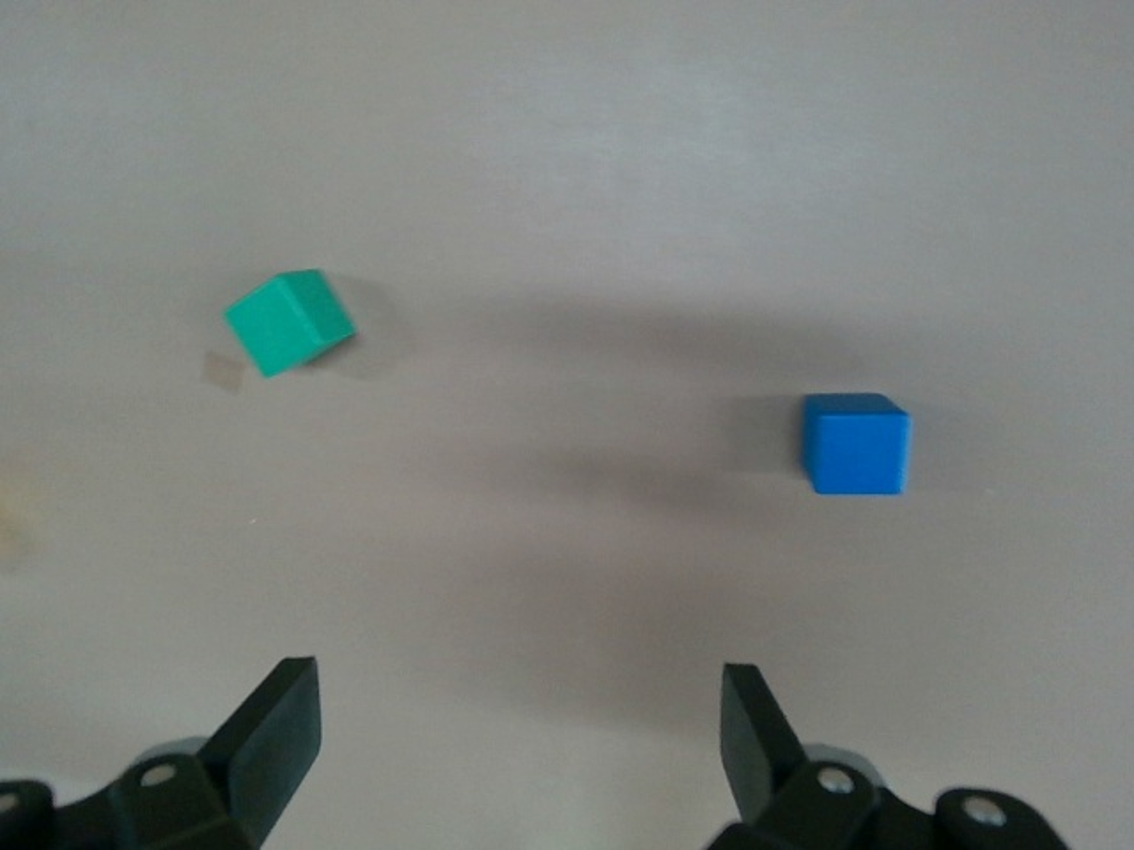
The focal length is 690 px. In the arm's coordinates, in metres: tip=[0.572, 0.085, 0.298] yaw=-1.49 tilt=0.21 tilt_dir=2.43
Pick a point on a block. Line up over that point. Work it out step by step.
Block: pixel (289, 319)
Going straight down, the gripper lands at: (619, 399)
Offset right in the picture ≈ -0.198 m
Offset up in the picture ≈ 0.058 m
Picture right, in the arm's axes = (cos(yaw), sin(yaw)) = (cos(-1.49), sin(-1.49)) = (0.081, -0.997)
Picture up, in the arm's axes = (-sin(yaw), cos(yaw)) = (0.997, 0.081)
Move = offset right × picture right + offset up × picture up = -0.198 × (0.081, -0.997) + 0.058 × (0.997, 0.081) = (0.042, 0.202) m
New position = tip + move = (0.572, 0.085) + (0.042, 0.202) = (0.614, 0.287) m
Distance to move = √(0.042² + 0.202²) = 0.206 m
Lined up before the move (within 0.02 m)? 0.206 ≥ 0.02, so no
